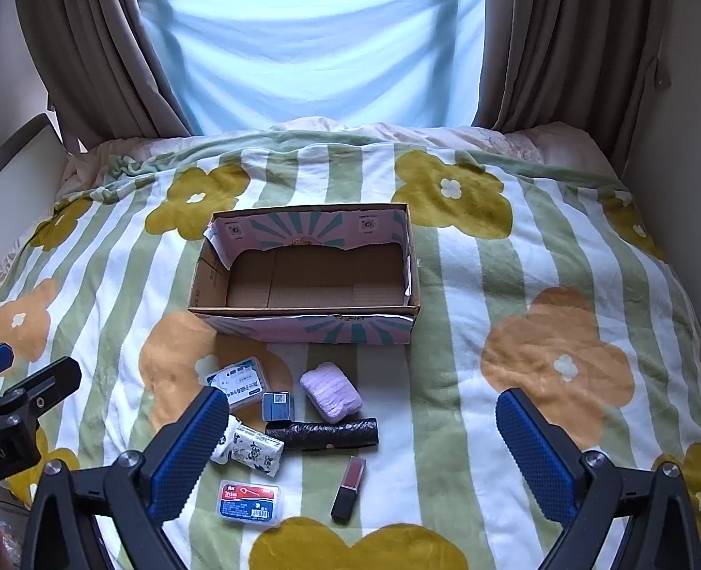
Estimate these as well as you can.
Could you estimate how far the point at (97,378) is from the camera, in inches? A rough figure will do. about 13 inches
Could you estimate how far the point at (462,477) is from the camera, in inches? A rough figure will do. about 11 inches
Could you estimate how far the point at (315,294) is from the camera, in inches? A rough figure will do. about 16 inches
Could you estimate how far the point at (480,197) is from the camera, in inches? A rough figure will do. about 18 inches
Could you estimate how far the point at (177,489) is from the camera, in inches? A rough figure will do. about 3 inches
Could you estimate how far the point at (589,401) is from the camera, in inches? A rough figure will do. about 11 inches
